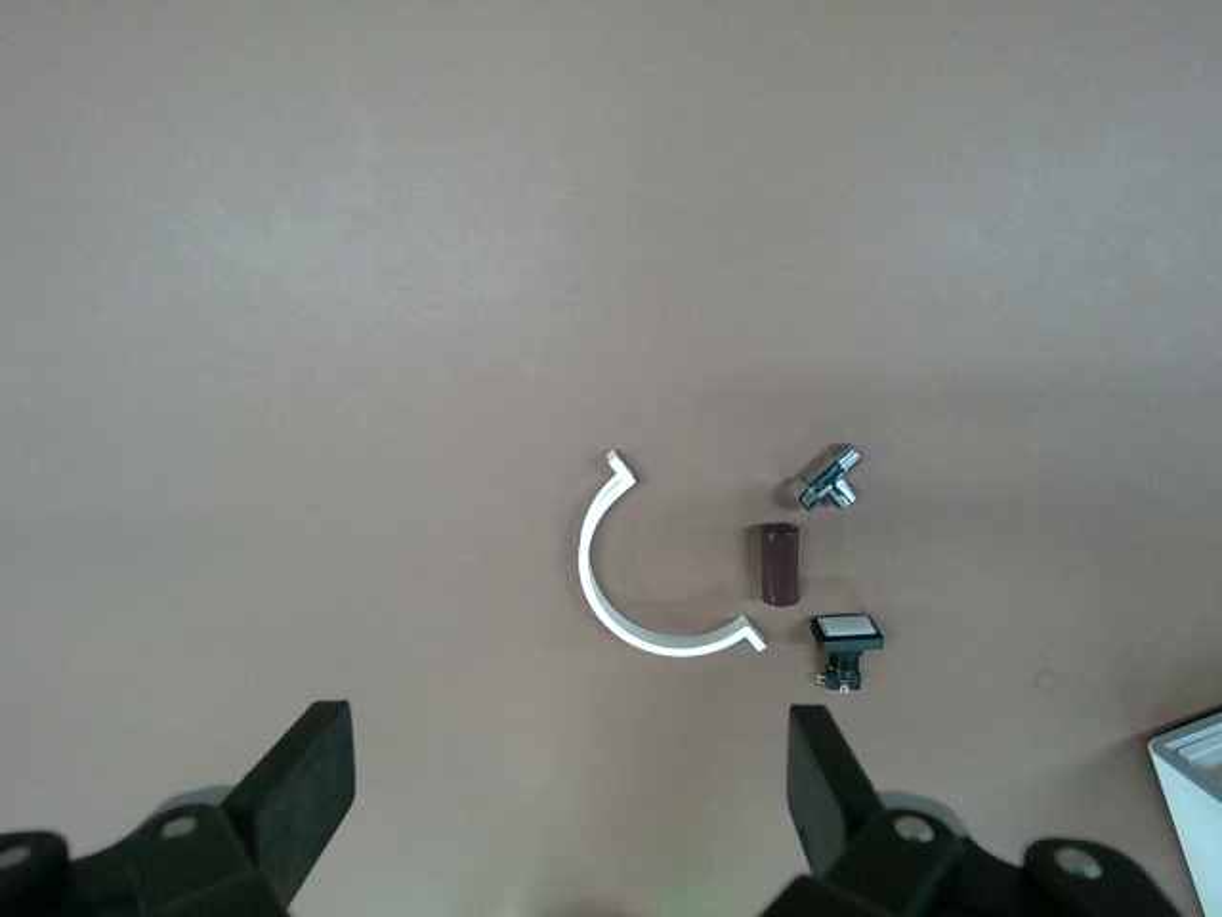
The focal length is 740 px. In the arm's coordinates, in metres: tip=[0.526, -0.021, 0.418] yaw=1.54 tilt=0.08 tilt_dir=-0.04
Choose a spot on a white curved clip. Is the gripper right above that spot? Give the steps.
White curved clip: pixel (669, 644)
Where the gripper would land: (604, 454)
Error right in the image ≈ 0.050 m
Error up in the image ≈ -0.157 m
Image right, in the arm's axes = (cos(yaw), sin(yaw)) = (cos(1.54), sin(1.54)) = (0.031, 1.000)
Image up, in the arm's axes = (-sin(yaw), cos(yaw)) = (-1.000, 0.031)
Move = error right × image right + error up × image up = 0.050 × (0.031, 1.000) + (-0.157) × (-1.000, 0.031) = (0.159, 0.045) m
New position = tip + move = (0.526, -0.021) + (0.159, 0.045) = (0.685, 0.024) m
Distance to move = √(0.159² + 0.045²) = 0.165 m
Lined up (within 0.02 m)? 0.165 ≥ 0.02, so no
